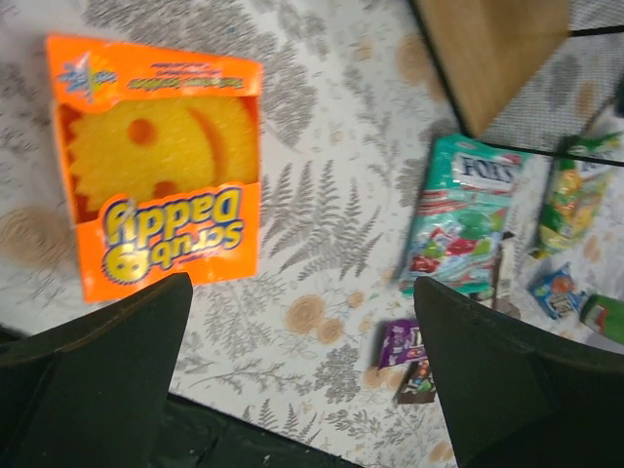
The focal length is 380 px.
> Say how far the surface at column 37, row 213 is from the surface at column 423, row 432.
543mm.
> I need to know which of the surface at column 606, row 360 and the surface at column 37, row 213 is farther from the camera.
The surface at column 37, row 213.
> Tell me the distance between the camera and the surface at column 334, row 323.
373mm.
> Measure the surface at column 606, row 360 to the surface at column 66, row 427, straight line.
103mm.
> Is the surface at column 66, row 427 less than 40mm from the camera?
No.
> How far is the surface at column 247, row 414 from where the picture was taken?
357mm.
